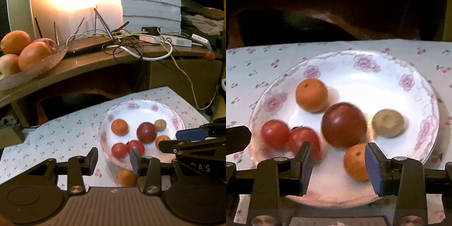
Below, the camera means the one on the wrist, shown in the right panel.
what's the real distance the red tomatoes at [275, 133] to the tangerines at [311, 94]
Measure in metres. It's about 0.056 metres.
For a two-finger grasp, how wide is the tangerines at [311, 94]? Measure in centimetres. I'd estimate 3.6 centimetres.
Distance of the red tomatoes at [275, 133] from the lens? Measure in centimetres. The camera is 22.5 centimetres from the red tomatoes at [275, 133].
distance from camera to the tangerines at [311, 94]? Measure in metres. Looks like 0.256 metres.
